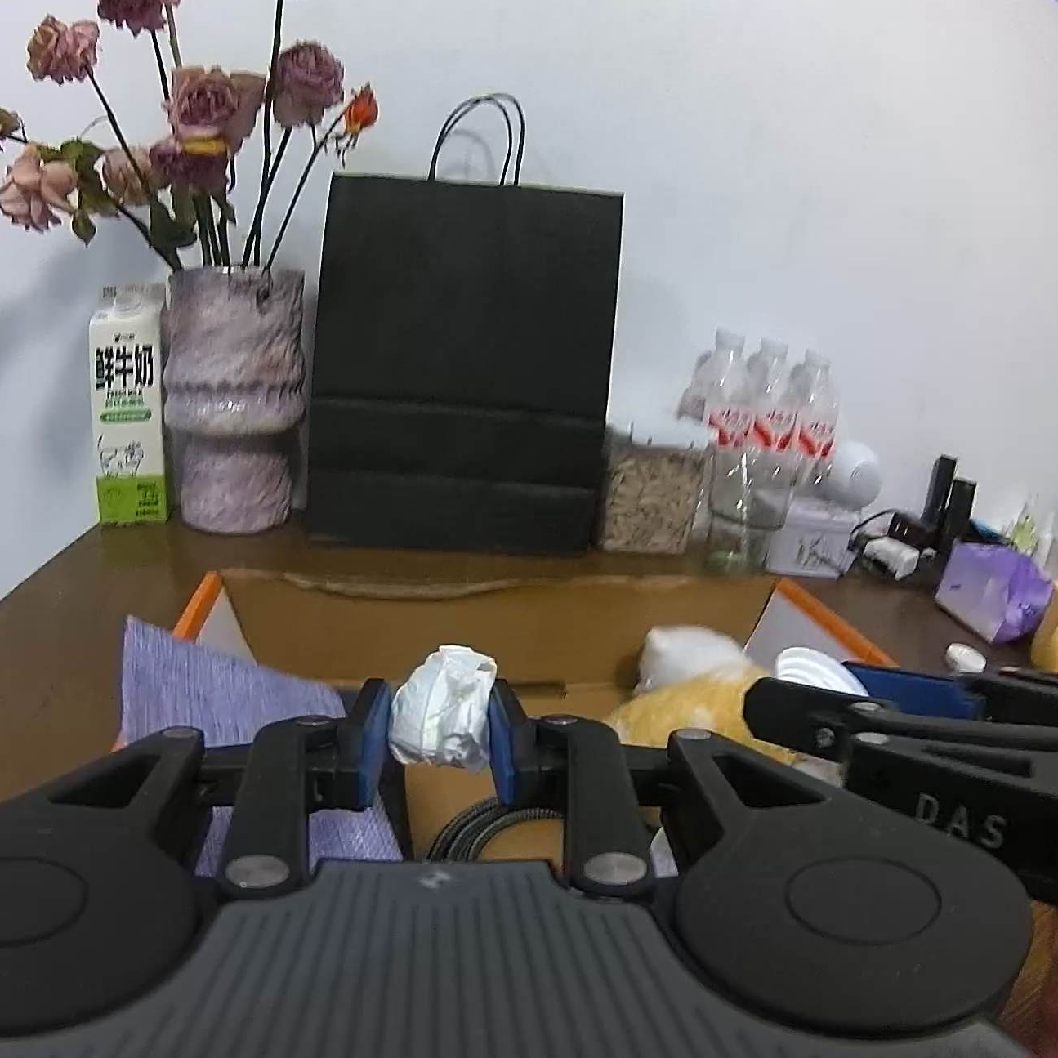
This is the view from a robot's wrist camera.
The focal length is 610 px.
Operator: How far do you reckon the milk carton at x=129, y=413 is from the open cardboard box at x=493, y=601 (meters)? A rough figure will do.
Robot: 0.41
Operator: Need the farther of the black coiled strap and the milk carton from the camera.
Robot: milk carton
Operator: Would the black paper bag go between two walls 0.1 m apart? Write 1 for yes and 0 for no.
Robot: 0
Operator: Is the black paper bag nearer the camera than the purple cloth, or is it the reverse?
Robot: purple cloth
